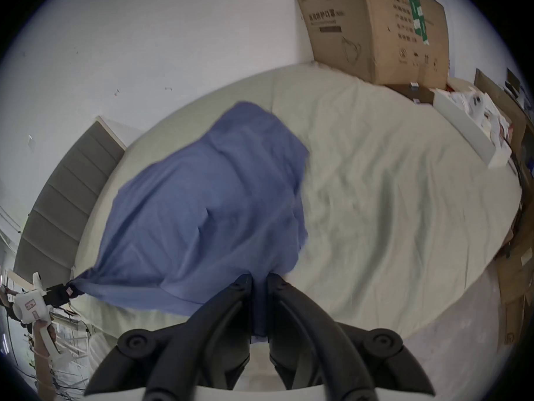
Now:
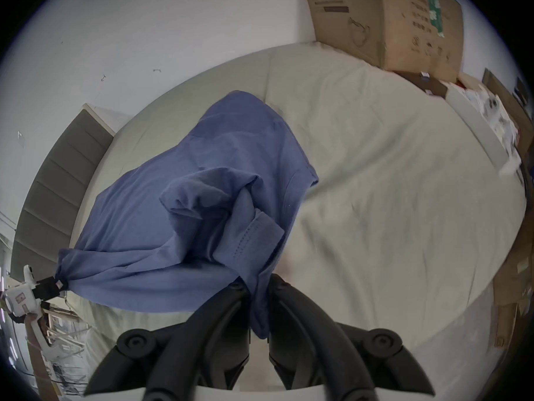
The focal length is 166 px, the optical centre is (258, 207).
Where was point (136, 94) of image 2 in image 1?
[147, 110]
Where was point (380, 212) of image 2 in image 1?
[371, 204]
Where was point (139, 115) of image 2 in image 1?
[150, 130]
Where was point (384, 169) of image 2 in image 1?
[373, 170]
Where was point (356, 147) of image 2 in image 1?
[349, 154]
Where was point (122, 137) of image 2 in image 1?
[134, 149]
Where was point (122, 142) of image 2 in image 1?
[135, 153]
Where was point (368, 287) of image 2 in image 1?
[365, 266]
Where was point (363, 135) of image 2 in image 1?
[355, 144]
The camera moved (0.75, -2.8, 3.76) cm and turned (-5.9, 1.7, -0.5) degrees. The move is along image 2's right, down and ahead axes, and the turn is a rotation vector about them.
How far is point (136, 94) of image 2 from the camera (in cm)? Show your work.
Same point in image 1: (147, 110)
Lens distortion: too large to triangulate
Depth by eye ≈ 70.9 cm
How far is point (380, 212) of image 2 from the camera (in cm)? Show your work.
Same point in image 1: (371, 204)
Lens distortion: too large to triangulate
Depth by eye ≈ 15.9 cm
